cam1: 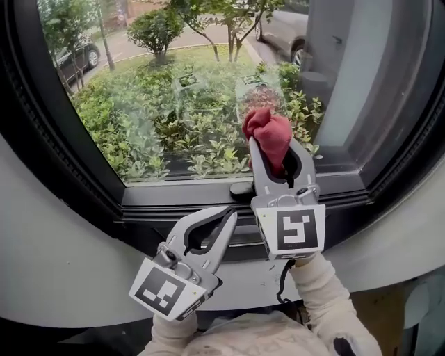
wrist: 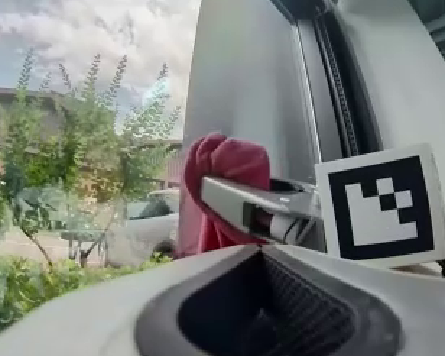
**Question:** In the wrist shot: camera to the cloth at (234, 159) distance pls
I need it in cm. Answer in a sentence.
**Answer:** The depth at the cloth at (234, 159) is 20cm.

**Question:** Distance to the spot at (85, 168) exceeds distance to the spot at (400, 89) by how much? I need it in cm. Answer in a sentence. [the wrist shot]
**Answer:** The spot at (85, 168) sits deeper in the scene than the spot at (400, 89), by 168cm.

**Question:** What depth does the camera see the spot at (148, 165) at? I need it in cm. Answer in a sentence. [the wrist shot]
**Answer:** The distance between the lens and the spot at (148, 165) is 229cm.

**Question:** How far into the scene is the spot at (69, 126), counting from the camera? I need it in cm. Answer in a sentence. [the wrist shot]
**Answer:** The distance between the lens and the spot at (69, 126) is 194cm.

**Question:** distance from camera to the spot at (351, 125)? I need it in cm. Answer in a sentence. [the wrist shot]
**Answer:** The image puts the spot at (351, 125) at a depth of 44cm.

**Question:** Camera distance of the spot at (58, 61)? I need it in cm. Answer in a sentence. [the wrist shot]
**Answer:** The camera is separated from the spot at (58, 61) by 166cm.

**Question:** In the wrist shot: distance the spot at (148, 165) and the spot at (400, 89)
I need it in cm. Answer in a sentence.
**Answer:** Between the spot at (148, 165) and the spot at (400, 89), the distance is 226cm.

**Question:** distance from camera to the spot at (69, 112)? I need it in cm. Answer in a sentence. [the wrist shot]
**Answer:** The image puts the spot at (69, 112) at a depth of 193cm.

